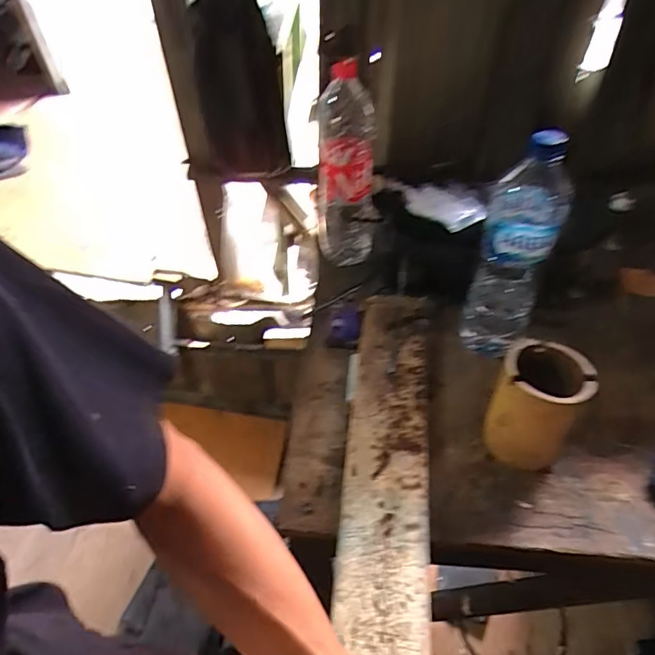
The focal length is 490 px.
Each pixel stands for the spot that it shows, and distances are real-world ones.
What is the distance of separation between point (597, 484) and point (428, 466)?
8.09 inches

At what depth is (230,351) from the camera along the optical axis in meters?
1.460

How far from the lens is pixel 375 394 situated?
26.39 inches

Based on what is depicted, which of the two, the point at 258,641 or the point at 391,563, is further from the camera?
the point at 391,563

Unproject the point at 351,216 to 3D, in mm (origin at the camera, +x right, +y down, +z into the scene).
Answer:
(43, -194, 855)

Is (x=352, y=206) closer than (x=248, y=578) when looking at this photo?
No

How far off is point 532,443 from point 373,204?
499 millimetres

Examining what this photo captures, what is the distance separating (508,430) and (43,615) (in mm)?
523

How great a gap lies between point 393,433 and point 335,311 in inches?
9.13

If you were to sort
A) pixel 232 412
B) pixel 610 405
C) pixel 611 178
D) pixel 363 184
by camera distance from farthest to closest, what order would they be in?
pixel 232 412, pixel 611 178, pixel 363 184, pixel 610 405

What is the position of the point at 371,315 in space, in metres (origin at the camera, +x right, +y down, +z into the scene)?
(0.071, -0.020, 0.786)

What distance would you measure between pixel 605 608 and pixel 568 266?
1050mm

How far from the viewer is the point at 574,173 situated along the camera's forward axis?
99.8 centimetres

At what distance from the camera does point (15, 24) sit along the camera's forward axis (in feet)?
6.793

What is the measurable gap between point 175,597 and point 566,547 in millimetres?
1083

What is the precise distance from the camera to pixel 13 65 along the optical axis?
7.182ft

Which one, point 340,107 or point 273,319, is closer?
point 340,107

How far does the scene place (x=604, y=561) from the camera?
1.748 ft

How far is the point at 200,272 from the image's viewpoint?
142.9 centimetres

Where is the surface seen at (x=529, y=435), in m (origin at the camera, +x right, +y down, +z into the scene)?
(0.234, 0.125, 0.566)

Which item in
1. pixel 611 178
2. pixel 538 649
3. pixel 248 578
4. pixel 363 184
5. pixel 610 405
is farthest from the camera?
pixel 538 649

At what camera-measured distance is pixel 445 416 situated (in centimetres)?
66.8

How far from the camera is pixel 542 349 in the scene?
0.568 metres
